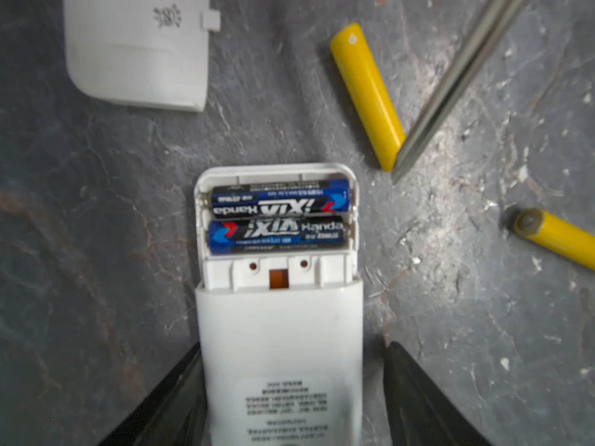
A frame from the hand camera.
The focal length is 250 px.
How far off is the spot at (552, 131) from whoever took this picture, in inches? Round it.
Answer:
3 inches
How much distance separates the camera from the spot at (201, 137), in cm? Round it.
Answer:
9 centimetres
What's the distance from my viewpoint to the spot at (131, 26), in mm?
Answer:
77 millimetres
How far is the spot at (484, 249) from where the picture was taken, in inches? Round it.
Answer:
4 inches
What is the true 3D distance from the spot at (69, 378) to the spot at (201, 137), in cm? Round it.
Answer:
10 centimetres
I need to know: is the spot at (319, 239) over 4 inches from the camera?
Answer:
No
